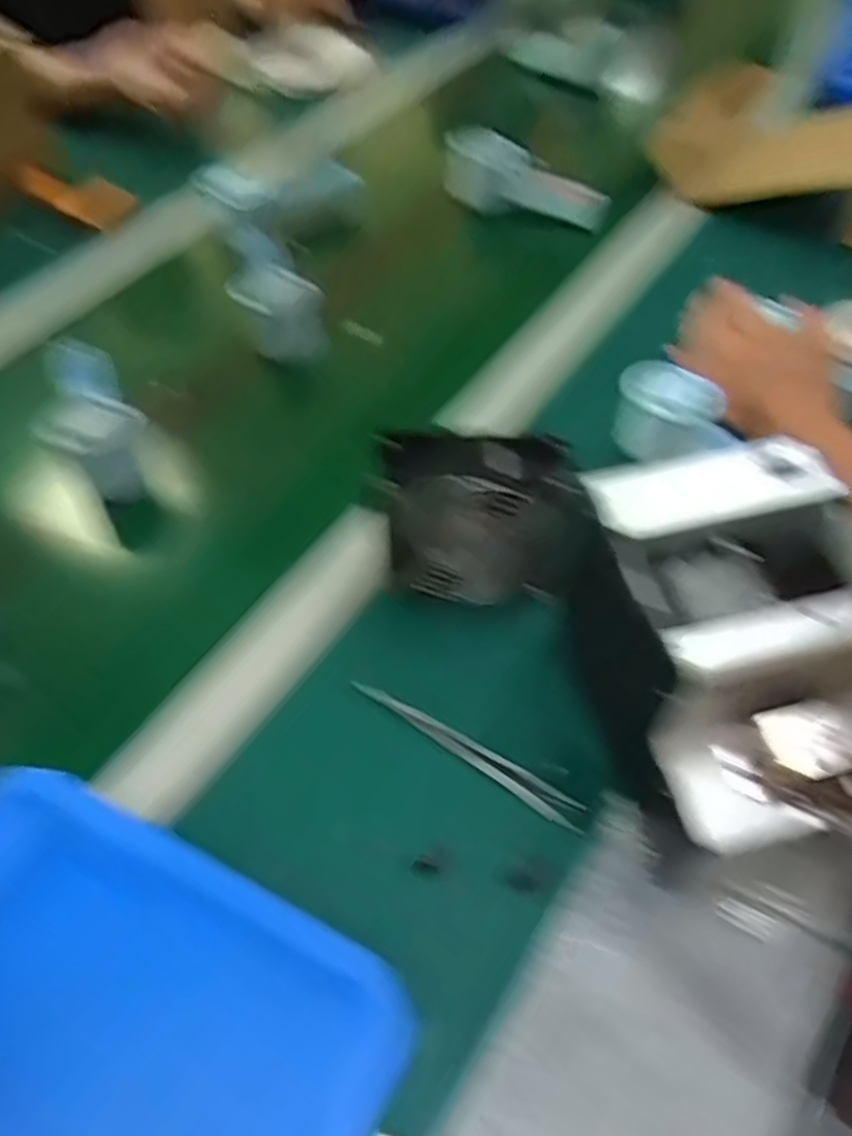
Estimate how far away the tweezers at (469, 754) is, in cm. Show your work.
Edges: (353, 681), (584, 825)
True size across the view ≈ 16.2 cm
Size in pixels = √((584 - 353)² + (825 - 681)²) = 272 px
Focal length ≈ 800 px
Depth = focal length · true size / size in pixels = 800 · 16.2 / 272 = 47.6 cm
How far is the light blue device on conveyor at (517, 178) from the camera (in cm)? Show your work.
Edges: (444, 137), (599, 227)
True size across the view ≈ 19.9 cm
Size in pixels = √((599 - 444)² + (227 - 137)²) = 179 px
Depth = focal length · true size / size in pixels = 800 · 19.9 / 179 = 88.9 cm
